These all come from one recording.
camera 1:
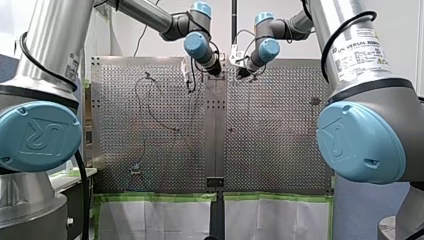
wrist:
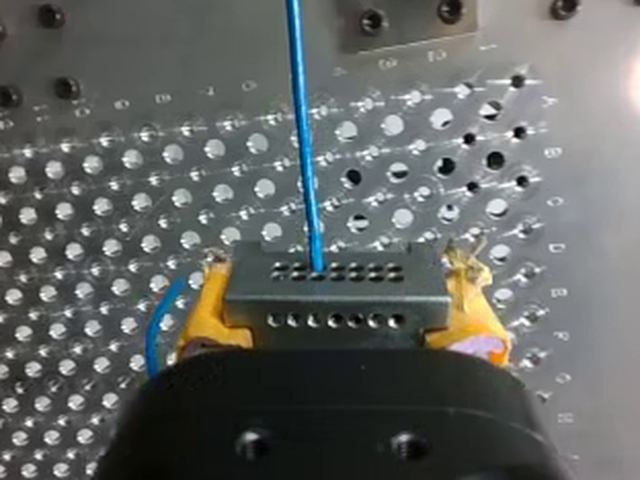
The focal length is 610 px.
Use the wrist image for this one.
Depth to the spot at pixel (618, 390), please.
Around 271 mm
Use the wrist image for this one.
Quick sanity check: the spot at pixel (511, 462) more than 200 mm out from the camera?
Nope
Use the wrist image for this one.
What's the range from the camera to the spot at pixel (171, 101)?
Around 278 mm
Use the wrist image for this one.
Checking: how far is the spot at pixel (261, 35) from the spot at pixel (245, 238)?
Around 90 mm
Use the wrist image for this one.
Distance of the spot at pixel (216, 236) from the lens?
Around 290 mm
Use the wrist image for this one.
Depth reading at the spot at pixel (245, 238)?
Around 288 mm
